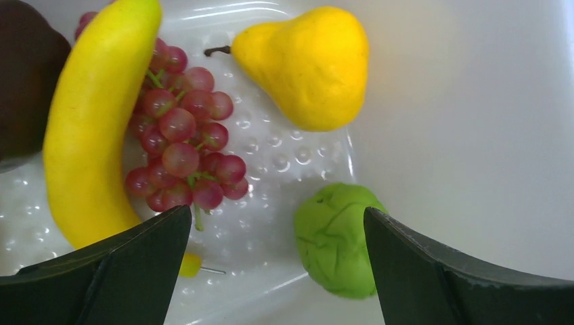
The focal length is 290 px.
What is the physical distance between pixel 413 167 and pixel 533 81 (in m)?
0.08

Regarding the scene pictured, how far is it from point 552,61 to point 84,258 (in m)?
0.17

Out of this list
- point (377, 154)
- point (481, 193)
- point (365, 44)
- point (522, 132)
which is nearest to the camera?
point (522, 132)

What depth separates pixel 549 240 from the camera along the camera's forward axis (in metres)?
0.12

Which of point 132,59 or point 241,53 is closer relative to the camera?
point 132,59

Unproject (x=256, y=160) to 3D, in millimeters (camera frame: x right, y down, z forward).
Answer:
(-25, -4, 209)

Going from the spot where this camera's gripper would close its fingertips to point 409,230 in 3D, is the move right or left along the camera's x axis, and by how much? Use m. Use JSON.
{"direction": "right", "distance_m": 0.052}

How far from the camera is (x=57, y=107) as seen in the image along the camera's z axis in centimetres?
12.9

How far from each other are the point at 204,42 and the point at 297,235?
142mm

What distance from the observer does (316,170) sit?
0.22 m

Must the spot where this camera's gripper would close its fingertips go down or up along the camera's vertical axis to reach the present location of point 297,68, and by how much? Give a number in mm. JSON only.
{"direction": "up", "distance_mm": 76}

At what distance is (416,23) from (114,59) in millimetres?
144

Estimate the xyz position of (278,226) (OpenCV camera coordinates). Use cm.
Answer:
(-1.0, 4.5, 21.5)

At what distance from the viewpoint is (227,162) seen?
0.586 ft

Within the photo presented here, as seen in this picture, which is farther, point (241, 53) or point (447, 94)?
point (241, 53)

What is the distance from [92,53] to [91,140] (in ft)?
0.13

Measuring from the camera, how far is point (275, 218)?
214 millimetres

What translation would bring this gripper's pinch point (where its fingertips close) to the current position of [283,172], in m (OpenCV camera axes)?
(0.002, -0.018, 0.066)

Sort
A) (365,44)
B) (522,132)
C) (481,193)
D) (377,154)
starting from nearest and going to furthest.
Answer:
(522,132) → (481,193) → (365,44) → (377,154)

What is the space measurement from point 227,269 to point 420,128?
0.16m

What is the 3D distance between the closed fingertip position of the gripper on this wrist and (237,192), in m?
0.05

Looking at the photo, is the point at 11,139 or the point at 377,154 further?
the point at 377,154

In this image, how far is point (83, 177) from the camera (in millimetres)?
141

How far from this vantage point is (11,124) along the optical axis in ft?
0.42

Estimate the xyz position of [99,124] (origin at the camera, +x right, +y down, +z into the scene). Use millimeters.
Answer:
(-90, -19, 135)

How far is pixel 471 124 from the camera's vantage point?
0.14 metres

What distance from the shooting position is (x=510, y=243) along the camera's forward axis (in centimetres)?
13.1
